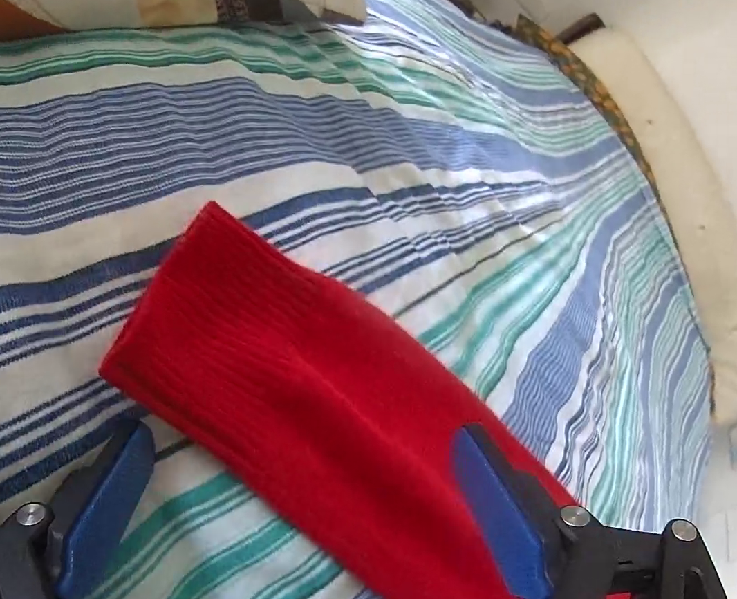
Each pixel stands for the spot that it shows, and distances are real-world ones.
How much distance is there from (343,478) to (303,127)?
0.155 m

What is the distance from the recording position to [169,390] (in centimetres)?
9.7

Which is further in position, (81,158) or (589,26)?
(589,26)

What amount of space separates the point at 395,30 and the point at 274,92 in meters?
0.274

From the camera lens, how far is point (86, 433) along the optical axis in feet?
0.259

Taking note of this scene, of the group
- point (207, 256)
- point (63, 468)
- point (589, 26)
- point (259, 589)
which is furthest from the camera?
point (589, 26)

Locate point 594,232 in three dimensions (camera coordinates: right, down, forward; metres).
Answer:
(0.539, -0.156, 0.900)

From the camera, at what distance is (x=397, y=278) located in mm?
189

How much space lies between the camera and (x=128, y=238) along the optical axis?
108mm

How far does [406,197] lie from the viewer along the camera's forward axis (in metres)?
0.231

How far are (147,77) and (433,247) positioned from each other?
162mm

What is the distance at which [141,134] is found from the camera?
123 millimetres

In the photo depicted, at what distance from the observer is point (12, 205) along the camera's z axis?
83 millimetres

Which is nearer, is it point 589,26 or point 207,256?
point 207,256

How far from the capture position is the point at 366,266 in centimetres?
17.6

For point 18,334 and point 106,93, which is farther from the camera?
point 106,93

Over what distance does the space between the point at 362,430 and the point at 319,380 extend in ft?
0.068

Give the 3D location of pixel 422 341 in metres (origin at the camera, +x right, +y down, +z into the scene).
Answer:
(0.023, 0.018, 0.184)

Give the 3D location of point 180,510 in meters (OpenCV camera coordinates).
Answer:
(-0.044, 0.052, 0.088)

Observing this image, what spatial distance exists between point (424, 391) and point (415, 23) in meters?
0.505

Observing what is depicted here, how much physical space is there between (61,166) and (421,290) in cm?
15.6

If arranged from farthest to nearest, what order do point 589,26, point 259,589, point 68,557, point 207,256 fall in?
point 589,26, point 207,256, point 259,589, point 68,557

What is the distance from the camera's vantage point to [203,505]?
0.093 metres
